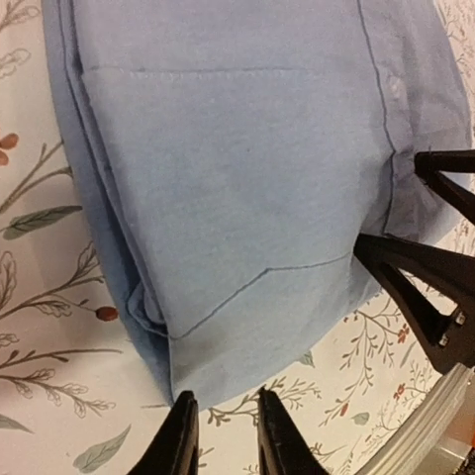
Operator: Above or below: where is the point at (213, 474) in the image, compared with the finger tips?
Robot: Below.
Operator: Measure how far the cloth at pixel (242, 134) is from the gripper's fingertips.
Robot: 8.9 centimeters.
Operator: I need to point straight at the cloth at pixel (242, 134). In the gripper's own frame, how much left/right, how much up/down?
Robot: 0.5 centimeters right; 6.9 centimeters up.
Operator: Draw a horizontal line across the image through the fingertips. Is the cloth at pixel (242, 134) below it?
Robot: No.
